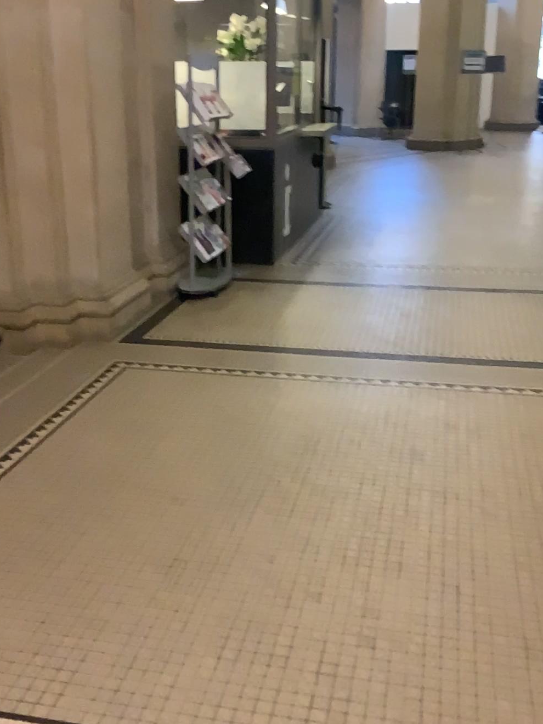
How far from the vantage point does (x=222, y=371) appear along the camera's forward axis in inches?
179

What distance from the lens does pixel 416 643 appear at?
7.86ft

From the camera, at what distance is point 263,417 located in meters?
3.95

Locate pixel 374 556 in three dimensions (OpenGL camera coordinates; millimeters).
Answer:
(328, -621, -2818)

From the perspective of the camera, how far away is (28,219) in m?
4.77

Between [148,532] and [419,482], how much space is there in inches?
41.5

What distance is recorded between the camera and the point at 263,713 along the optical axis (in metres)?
2.13

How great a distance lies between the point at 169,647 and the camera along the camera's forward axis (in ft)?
7.73

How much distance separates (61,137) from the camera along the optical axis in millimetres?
4763

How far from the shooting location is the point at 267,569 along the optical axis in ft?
8.99

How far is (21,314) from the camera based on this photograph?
488 cm

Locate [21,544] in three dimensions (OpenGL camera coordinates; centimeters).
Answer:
(-82, -60, -286)

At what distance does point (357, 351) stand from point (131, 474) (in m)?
1.86

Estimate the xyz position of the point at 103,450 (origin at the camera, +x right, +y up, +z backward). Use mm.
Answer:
(-693, -361, -3582)
